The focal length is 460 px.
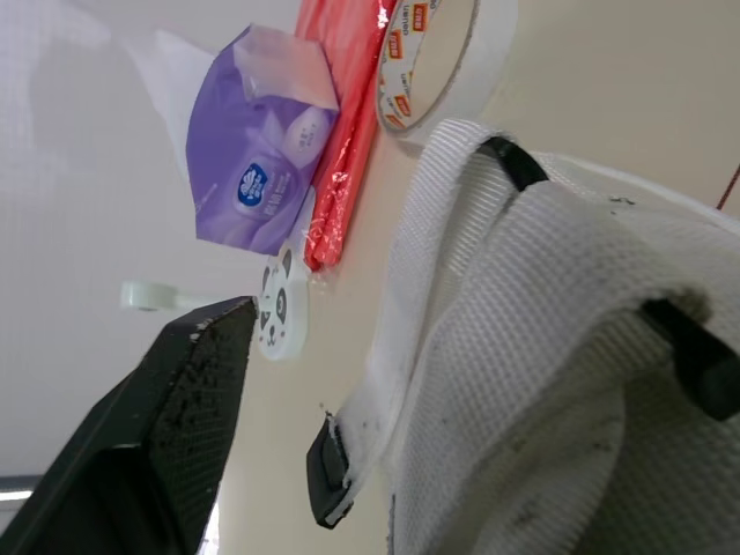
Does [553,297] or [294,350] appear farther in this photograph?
[294,350]

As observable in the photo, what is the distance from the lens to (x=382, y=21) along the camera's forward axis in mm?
215

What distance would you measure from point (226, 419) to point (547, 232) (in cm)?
6.1

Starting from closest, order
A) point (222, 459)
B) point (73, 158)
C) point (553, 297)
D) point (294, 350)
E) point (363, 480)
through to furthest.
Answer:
point (553, 297), point (222, 459), point (363, 480), point (294, 350), point (73, 158)

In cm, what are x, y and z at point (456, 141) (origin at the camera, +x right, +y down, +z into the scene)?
(1.4, -2.2, 7.4)

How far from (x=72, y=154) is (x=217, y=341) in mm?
484

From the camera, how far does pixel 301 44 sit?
27.9cm

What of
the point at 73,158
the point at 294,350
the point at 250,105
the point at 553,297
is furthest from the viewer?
the point at 73,158

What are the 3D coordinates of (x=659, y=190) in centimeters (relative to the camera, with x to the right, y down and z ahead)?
(6.2, -1.9, 9.7)

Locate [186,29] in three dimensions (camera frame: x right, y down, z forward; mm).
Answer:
(-178, -240, 433)

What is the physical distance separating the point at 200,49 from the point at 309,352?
331 mm

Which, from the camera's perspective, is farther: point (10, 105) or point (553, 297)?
point (10, 105)

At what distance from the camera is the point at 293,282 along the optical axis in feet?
1.046

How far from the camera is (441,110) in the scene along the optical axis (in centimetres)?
16.3

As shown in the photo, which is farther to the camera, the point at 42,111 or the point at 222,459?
the point at 42,111

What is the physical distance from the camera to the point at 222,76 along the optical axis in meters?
0.237

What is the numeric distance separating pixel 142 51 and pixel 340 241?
33.4cm

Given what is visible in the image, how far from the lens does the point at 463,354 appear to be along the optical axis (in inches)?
2.50

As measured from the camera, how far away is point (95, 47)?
420mm

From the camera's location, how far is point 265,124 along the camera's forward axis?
0.231 m

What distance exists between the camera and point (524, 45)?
0.473 feet

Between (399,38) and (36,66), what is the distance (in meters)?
0.396

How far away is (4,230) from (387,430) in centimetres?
53.7
